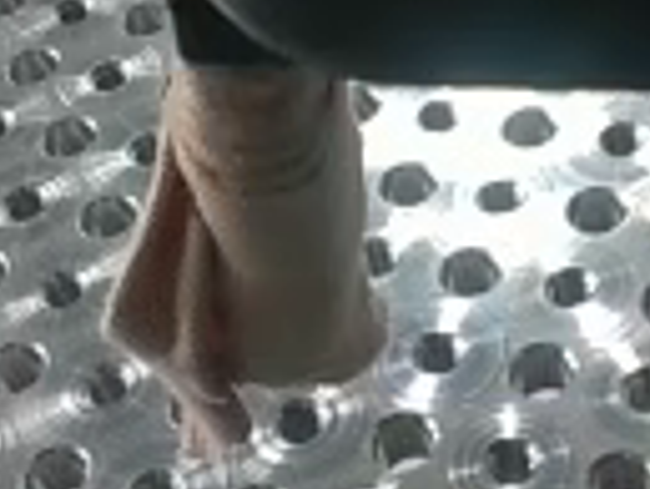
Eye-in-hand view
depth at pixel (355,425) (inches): 8
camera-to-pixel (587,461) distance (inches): 7
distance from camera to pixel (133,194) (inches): 9
